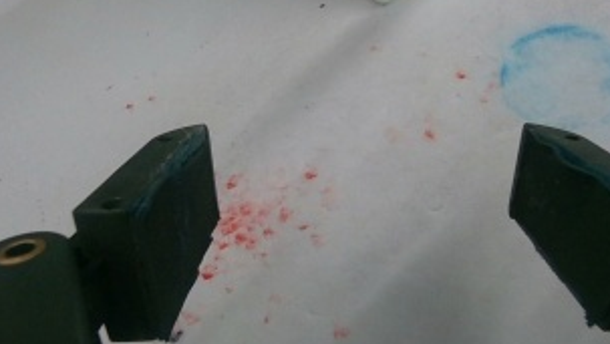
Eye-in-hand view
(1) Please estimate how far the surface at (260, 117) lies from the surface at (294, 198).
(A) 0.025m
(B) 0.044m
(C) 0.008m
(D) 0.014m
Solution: B
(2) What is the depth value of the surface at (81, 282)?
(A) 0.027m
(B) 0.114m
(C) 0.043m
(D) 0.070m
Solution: D
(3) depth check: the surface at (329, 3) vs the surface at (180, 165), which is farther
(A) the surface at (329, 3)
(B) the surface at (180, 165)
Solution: A
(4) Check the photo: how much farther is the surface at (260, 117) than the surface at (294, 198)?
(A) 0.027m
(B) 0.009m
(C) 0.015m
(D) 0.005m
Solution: A
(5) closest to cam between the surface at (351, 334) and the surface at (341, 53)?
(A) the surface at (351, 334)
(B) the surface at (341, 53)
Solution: A
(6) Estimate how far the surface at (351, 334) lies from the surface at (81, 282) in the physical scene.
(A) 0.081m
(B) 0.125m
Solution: A
